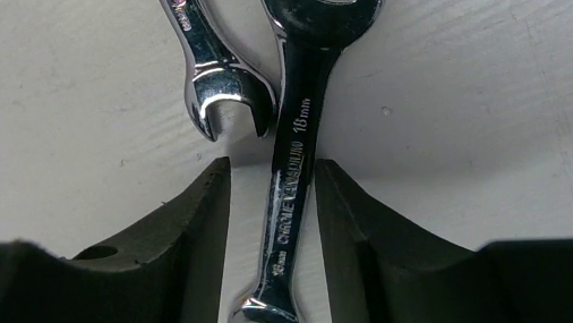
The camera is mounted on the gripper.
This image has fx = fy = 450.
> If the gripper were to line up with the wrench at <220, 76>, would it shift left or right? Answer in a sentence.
With respect to the fingers, the wrench at <220, 76> is located on the left.
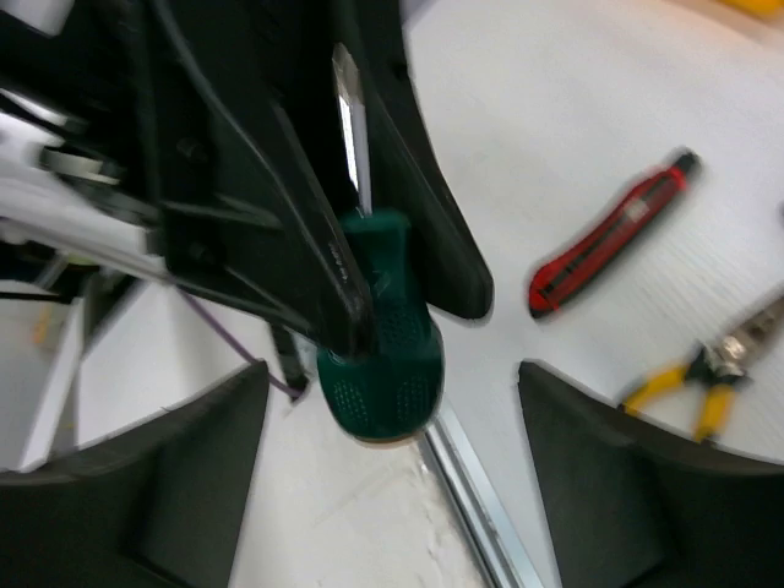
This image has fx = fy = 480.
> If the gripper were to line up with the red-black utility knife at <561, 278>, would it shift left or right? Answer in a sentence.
With respect to the fingers, the red-black utility knife at <561, 278> is located on the right.
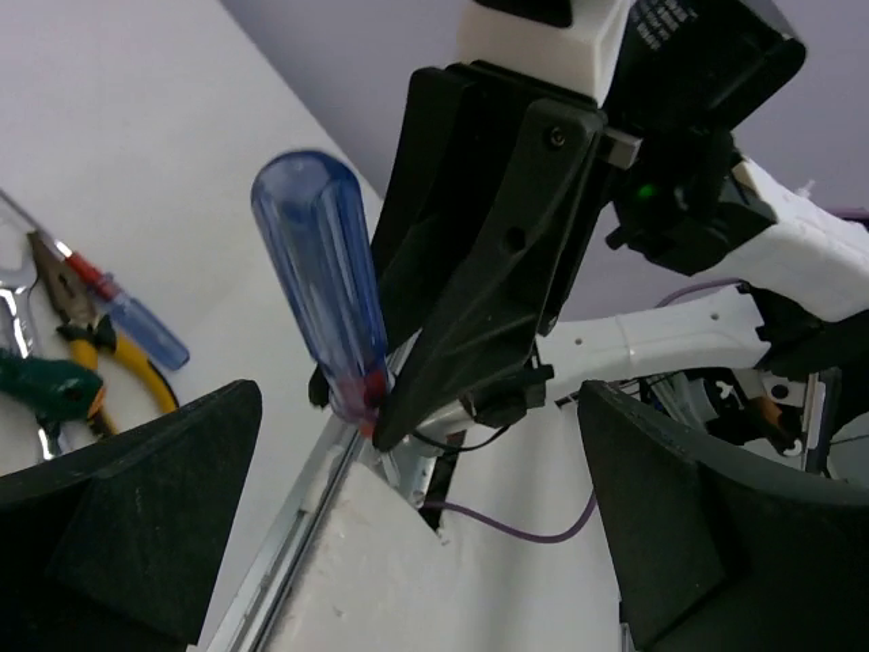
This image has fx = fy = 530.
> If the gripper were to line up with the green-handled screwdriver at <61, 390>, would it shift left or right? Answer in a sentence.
With respect to the fingers, the green-handled screwdriver at <61, 390> is located on the left.
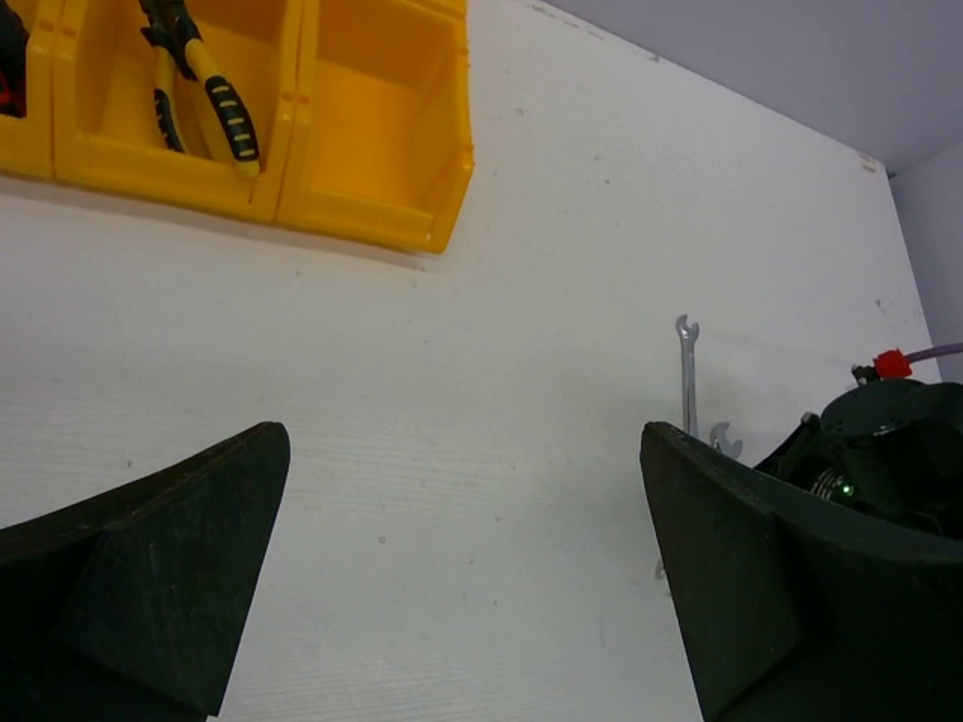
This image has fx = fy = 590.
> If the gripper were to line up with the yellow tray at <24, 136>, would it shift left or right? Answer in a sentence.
With respect to the fingers, the yellow tray at <24, 136> is located on the left.
